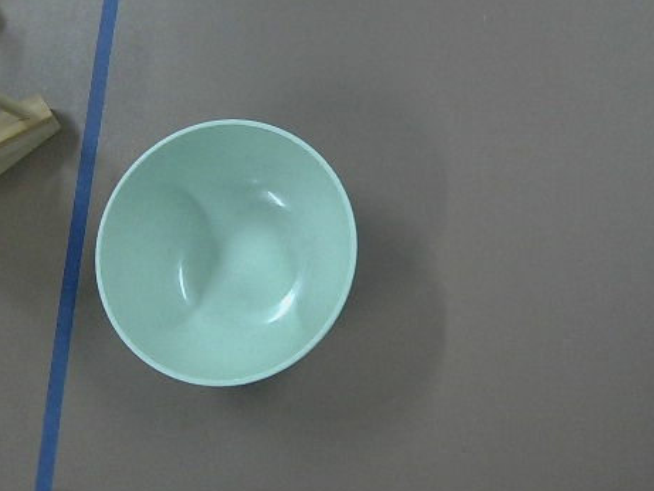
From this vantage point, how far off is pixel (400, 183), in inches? 15.0in
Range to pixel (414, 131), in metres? 0.384m
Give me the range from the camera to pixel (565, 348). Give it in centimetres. 34.8cm
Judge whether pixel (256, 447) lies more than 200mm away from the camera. Yes
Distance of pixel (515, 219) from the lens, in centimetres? 36.5cm
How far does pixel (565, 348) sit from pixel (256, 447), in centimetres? 17.8cm
